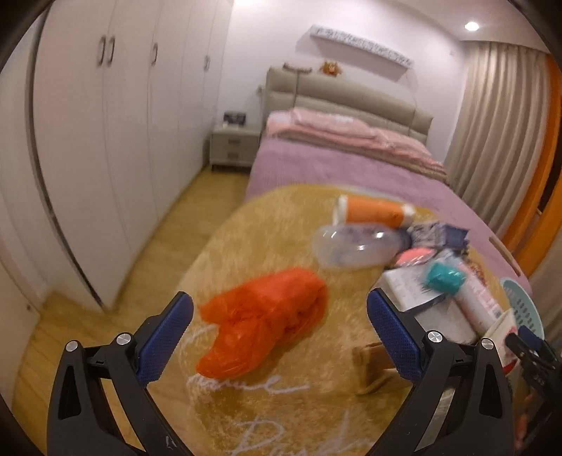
Prompt: What's the camera's distance to the spot at (163, 354)? I need it in m. Digits only.
Response: 0.07

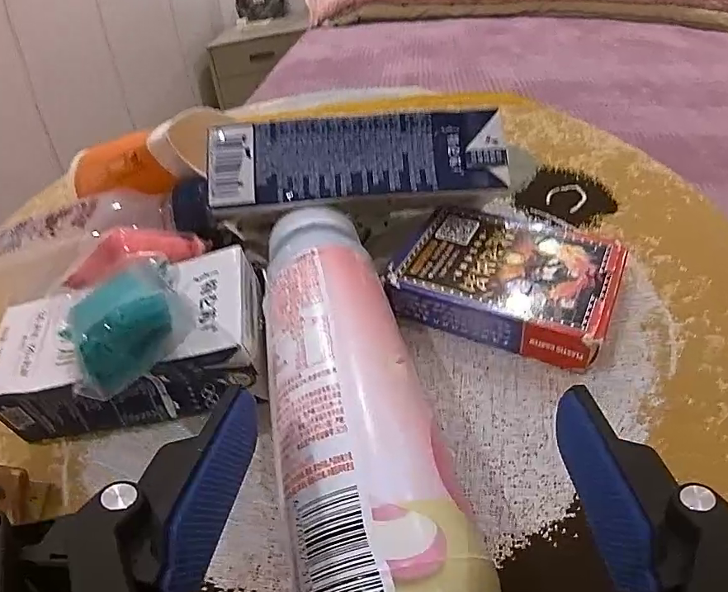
Prompt: What's the camera's distance to the spot at (132, 139)? I need it in m. Digits only.
Response: 0.26

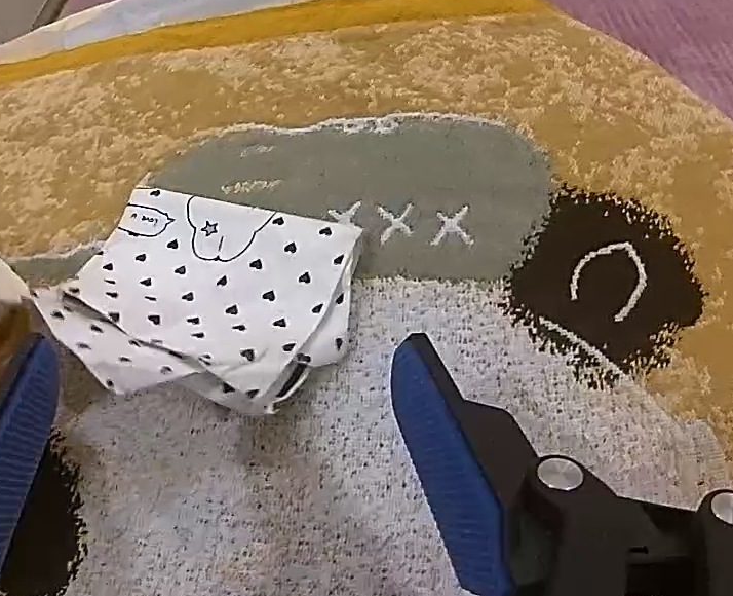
Prompt: What's the camera's distance to the spot at (394, 326)? I need it in m. Digits only.
Response: 0.17

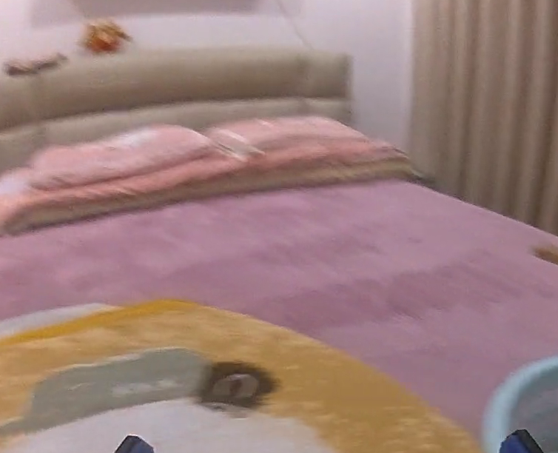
Prompt: What's the camera's distance to the spot at (240, 106)? I need it in m. Digits only.
Response: 2.24

